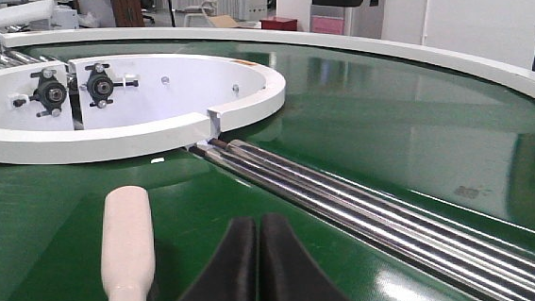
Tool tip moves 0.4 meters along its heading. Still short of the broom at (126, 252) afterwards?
nope
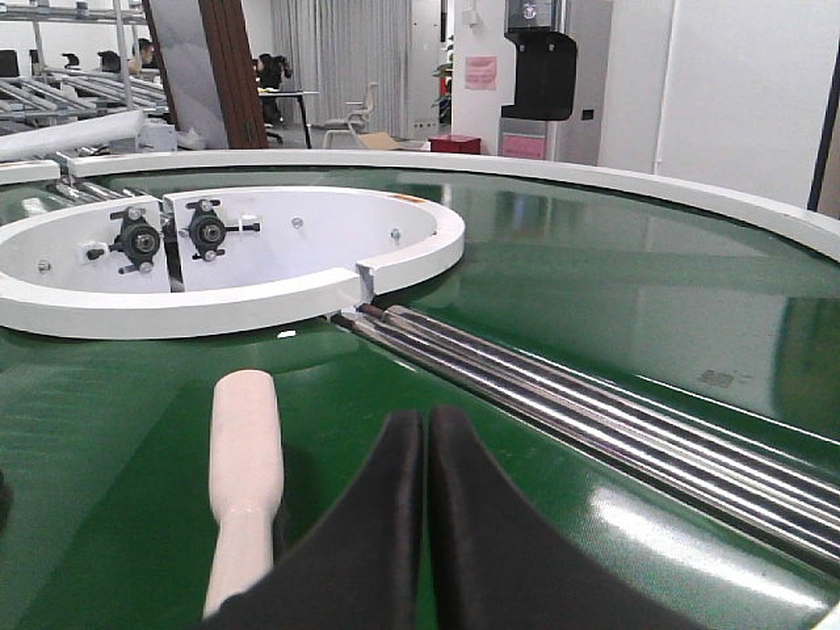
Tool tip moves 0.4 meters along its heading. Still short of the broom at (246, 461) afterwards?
nope
